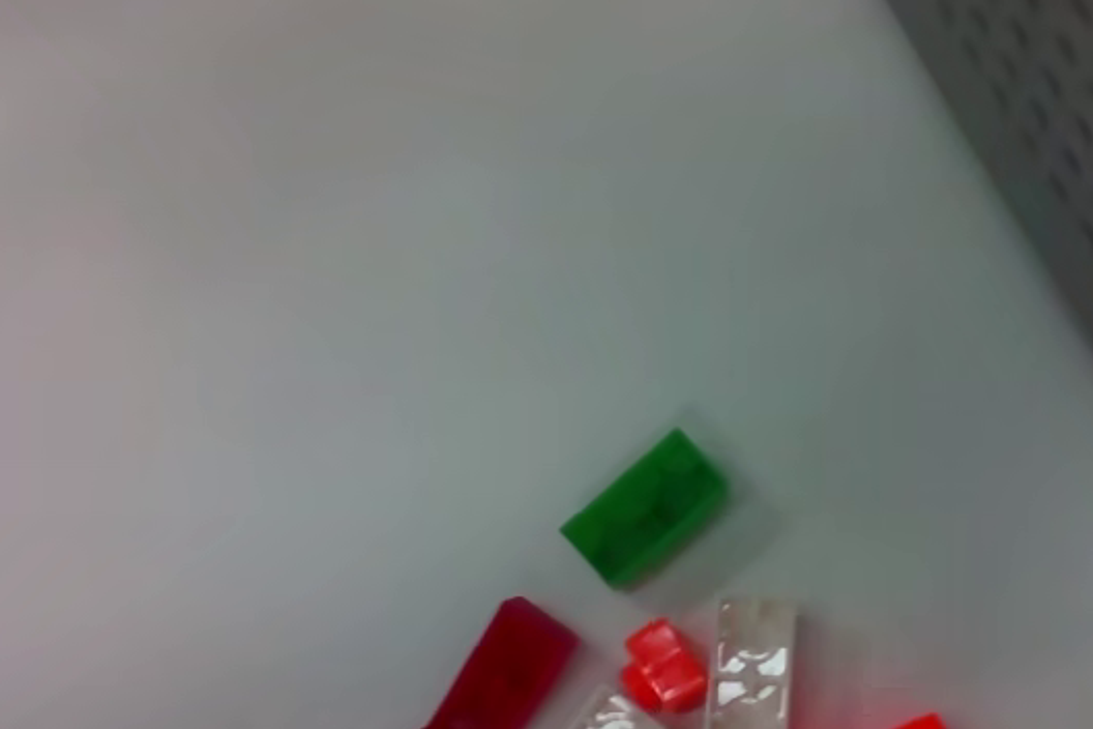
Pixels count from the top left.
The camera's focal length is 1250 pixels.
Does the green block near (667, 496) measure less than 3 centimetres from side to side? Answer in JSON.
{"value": true}

